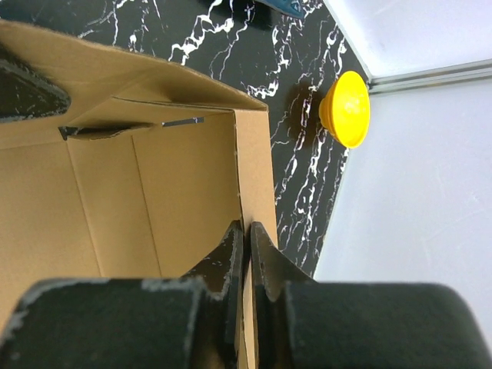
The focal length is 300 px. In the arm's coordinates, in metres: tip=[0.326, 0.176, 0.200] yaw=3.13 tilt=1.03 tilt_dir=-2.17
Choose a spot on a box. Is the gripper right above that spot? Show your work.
Box: pixel (135, 201)
Going straight down, the gripper lands at: (112, 198)
Error right in the picture ~ 0.022 m
Error up in the picture ~ -0.005 m
Picture right, in the arm's axes = (cos(yaw), sin(yaw)) = (cos(3.13), sin(3.13)) = (-1.000, 0.012)
Picture up, in the arm's axes = (-sin(yaw), cos(yaw)) = (-0.012, -1.000)
Move = error right * picture right + error up * picture up = 0.022 * (-1.000, 0.012) + (-0.005) * (-0.012, -1.000) = (-0.022, 0.005) m
New position = tip + move = (0.326, 0.176) + (-0.022, 0.005) = (0.304, 0.181) m
Distance to move = sqrt((-0.022)**2 + 0.005**2) = 0.023 m
Lined up (within 0.02 m)? 0.023 >= 0.02, so no
